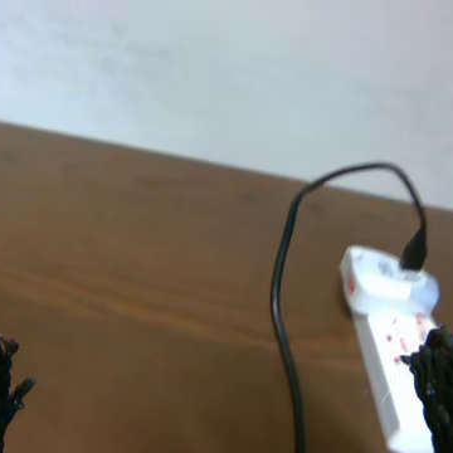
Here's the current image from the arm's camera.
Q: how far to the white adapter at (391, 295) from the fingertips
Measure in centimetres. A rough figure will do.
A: 28 centimeters.
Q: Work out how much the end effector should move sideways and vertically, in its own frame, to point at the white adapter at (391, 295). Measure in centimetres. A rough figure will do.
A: Right by 15 centimeters, then down by 12 centimeters.
